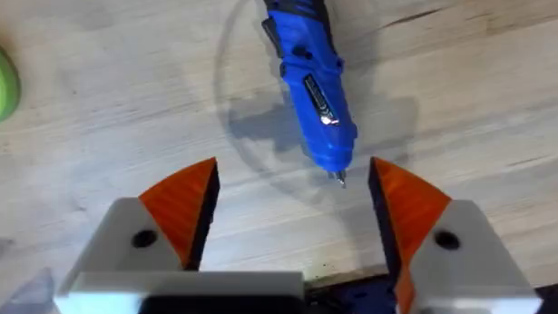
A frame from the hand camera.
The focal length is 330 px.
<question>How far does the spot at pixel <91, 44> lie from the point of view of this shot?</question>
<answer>The camera is 12.1 inches from the spot at pixel <91, 44>.</answer>
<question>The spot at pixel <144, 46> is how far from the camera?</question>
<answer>It's 12.2 inches away.</answer>
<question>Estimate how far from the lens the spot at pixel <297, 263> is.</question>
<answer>Depth: 15.4 inches.</answer>
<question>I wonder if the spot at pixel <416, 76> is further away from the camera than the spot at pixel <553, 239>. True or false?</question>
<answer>False.</answer>
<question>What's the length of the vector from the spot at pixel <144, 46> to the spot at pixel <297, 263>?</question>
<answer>That's roughly 11.1 inches.</answer>
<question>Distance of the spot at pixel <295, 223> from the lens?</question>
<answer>It's roughly 14.7 inches from the lens.</answer>
